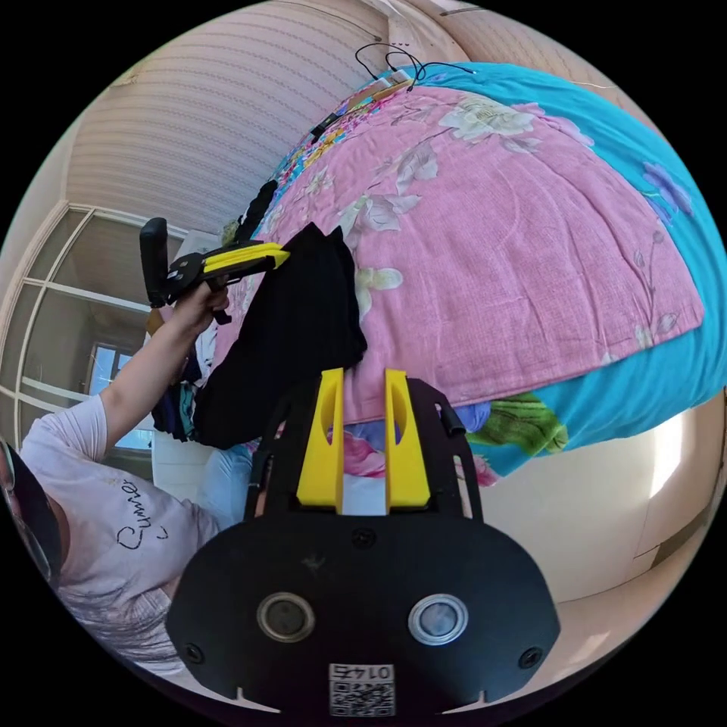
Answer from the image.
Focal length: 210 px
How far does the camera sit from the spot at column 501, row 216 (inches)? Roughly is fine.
Approximately 4 inches
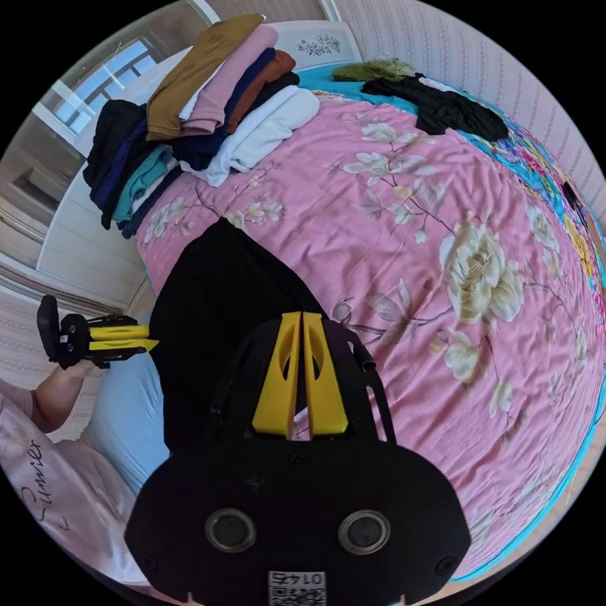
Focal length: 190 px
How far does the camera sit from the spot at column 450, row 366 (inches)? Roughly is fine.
Approximately 6 inches
